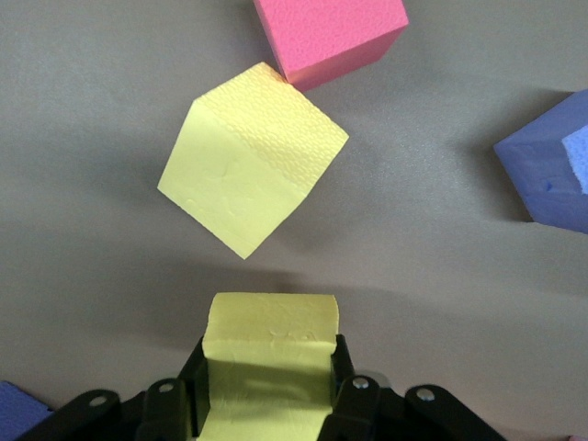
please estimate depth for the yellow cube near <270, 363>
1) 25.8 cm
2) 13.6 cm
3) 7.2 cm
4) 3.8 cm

2)

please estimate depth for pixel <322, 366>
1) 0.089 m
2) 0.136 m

2)

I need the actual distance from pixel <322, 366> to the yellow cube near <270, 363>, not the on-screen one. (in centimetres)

2.0 cm

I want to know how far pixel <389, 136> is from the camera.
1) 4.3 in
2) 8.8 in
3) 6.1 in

2)

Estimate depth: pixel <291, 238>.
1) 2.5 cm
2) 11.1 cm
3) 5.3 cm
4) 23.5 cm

4)

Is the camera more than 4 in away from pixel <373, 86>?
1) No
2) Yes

2)

